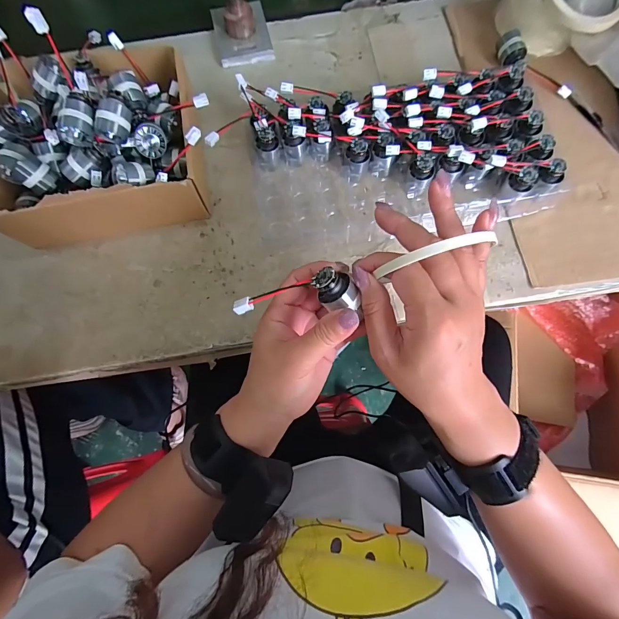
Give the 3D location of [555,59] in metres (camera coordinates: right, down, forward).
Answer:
(0.311, -0.316, 0.433)

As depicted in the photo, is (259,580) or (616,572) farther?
(616,572)

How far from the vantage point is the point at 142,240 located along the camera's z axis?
1.294 ft

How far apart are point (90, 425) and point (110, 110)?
82.9 cm

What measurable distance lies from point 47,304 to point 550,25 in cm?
65.6

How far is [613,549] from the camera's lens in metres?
0.251

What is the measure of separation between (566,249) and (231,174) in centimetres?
38.8

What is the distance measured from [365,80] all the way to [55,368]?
0.500 m

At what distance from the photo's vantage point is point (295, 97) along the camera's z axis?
1.259ft

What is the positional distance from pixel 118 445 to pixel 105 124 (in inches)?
38.22

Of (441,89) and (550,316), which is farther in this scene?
(550,316)

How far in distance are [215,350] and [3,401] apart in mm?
382

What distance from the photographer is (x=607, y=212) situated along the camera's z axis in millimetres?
383

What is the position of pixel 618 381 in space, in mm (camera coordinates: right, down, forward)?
(775, 180, 857)

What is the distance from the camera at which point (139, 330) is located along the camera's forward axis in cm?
36.3

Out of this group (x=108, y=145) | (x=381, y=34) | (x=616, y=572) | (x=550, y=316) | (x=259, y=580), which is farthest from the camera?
(x=550, y=316)

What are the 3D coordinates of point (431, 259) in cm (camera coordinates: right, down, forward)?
(7.6, -3.1, 21.4)

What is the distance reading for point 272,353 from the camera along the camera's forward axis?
0.249 metres

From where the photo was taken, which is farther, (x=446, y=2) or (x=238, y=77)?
(x=446, y=2)

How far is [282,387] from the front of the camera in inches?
9.57

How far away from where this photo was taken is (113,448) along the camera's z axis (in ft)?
3.366

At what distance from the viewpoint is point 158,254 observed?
38.8 centimetres

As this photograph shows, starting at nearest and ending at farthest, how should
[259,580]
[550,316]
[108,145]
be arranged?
[259,580], [108,145], [550,316]
